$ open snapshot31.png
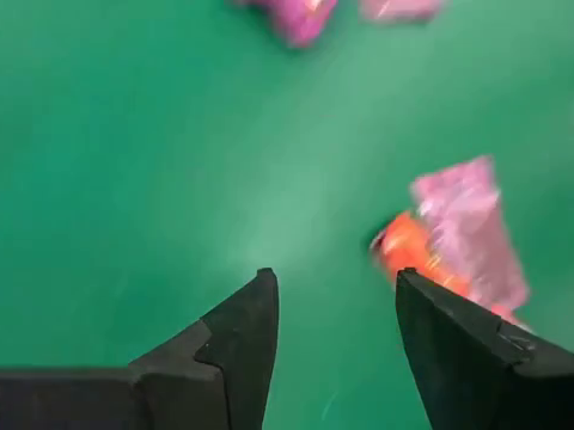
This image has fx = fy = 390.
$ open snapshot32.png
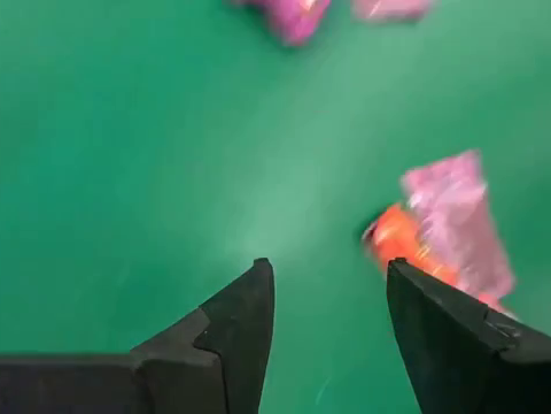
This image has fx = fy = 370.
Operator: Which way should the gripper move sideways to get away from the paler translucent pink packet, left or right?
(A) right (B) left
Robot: (B) left
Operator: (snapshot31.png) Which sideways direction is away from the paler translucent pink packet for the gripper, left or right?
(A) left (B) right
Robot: (A) left
